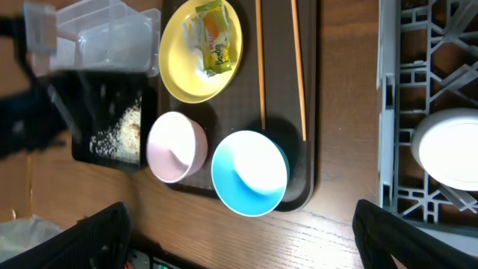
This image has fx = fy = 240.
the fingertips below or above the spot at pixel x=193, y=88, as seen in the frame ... Below
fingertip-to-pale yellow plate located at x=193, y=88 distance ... 37.7 cm
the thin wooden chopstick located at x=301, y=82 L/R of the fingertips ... Right
